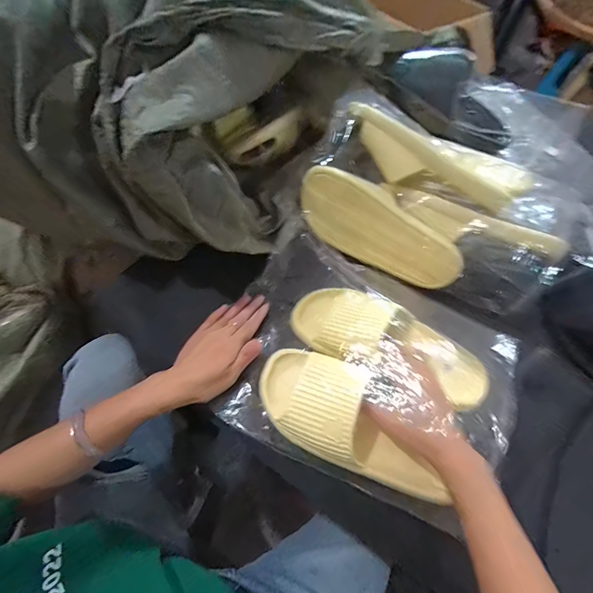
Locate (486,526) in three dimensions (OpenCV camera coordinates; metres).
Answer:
(0.161, 0.195, 0.278)

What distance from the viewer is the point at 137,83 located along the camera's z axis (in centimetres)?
31.0

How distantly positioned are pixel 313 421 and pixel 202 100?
0.353m

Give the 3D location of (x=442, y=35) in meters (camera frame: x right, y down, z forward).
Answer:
(0.271, -0.484, 0.609)

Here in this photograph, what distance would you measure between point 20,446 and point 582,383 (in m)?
0.674

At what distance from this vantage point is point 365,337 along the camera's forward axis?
1.234 ft

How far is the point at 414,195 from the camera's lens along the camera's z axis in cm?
48.4

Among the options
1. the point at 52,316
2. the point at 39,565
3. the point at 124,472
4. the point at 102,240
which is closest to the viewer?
the point at 39,565

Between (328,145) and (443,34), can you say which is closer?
(328,145)

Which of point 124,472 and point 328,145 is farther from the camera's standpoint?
point 328,145

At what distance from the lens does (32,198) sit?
464mm

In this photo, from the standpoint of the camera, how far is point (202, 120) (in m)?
0.347

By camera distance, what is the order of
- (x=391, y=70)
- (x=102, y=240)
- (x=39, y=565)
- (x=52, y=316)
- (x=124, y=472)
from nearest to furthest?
(x=39, y=565) → (x=124, y=472) → (x=102, y=240) → (x=52, y=316) → (x=391, y=70)

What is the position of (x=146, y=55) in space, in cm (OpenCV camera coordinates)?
(-14.5, -23.4, 31.9)

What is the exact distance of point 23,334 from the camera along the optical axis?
0.472 metres

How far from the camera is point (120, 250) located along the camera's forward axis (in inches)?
18.45

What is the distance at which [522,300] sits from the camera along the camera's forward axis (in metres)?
0.447

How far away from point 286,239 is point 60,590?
17.17 inches

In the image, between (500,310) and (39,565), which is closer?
(39,565)

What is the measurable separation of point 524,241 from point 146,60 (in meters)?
0.486

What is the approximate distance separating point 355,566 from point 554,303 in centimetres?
49.2

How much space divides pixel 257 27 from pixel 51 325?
0.508m

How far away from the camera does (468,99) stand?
59.2 cm
